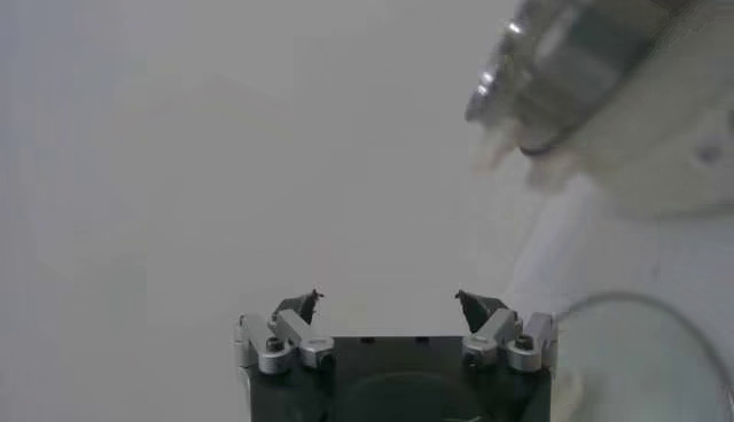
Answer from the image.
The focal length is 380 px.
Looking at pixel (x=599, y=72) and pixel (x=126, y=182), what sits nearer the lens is pixel (x=599, y=72).
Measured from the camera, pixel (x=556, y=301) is 46.8 cm away.
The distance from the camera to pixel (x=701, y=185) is 28.0 cm.
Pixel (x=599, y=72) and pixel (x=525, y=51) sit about 5.1 cm from each other.
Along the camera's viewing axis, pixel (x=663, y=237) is 33.6 cm out.
